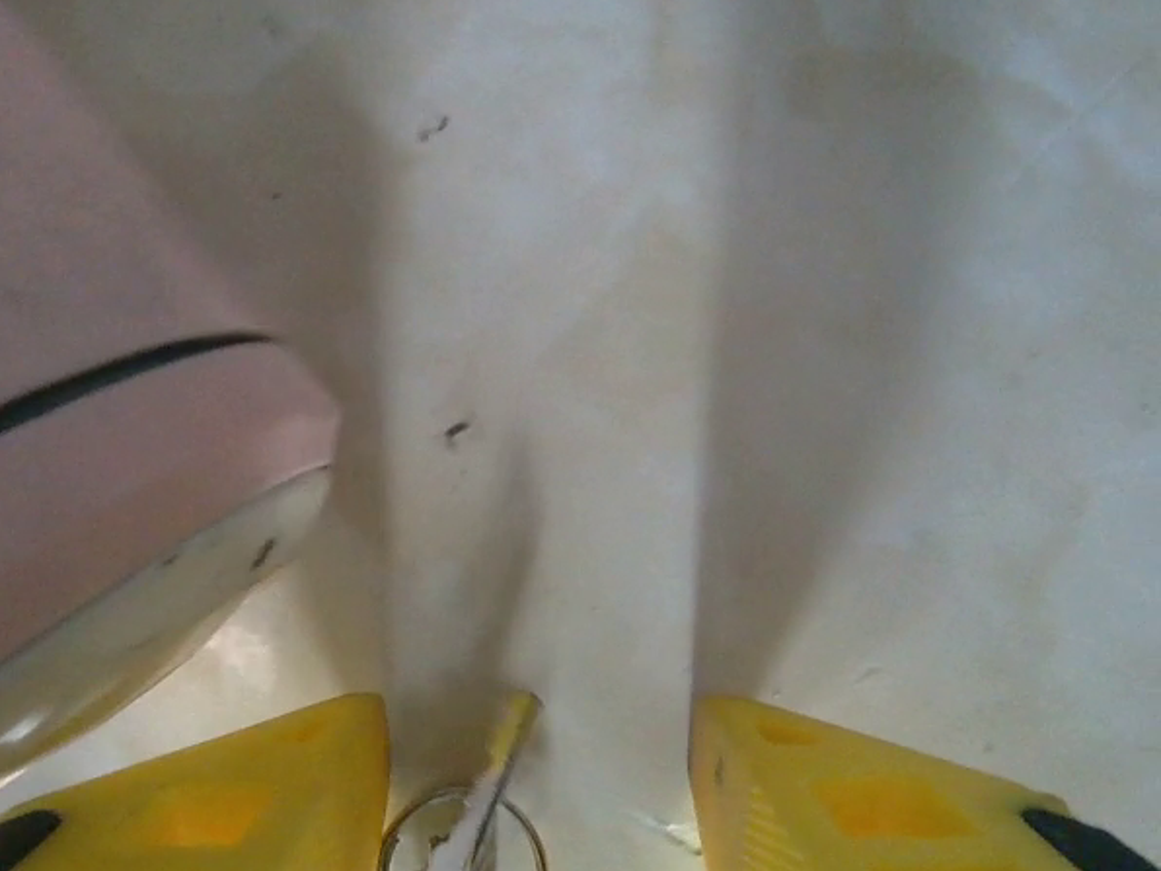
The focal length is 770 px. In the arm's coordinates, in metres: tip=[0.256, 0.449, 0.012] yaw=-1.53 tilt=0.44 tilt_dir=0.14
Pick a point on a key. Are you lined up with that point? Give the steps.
Key: at (503, 751)
Where the gripper would land: (543, 727)
Gap right in the image ≈ -0.005 m
Gap up in the image ≈ -0.003 m
Image right, in the arm's axes = (cos(yaw), sin(yaw)) = (cos(-1.53), sin(-1.53)) = (0.041, -0.999)
Image up, in the arm's axes = (-sin(yaw), cos(yaw)) = (0.999, 0.041)
Move = gap right · image right + gap up · image up = -0.005 · (0.041, -0.999) + (-0.003) · (0.999, 0.041) = (-0.003, 0.005) m
Goal = tip + move = (0.256, 0.449) + (-0.003, 0.005) = (0.253, 0.454) m
Distance to move = √((-0.003)² + 0.005²) = 0.006 m
Lined up (within 0.02 m)? 0.006 < 0.02, so yes
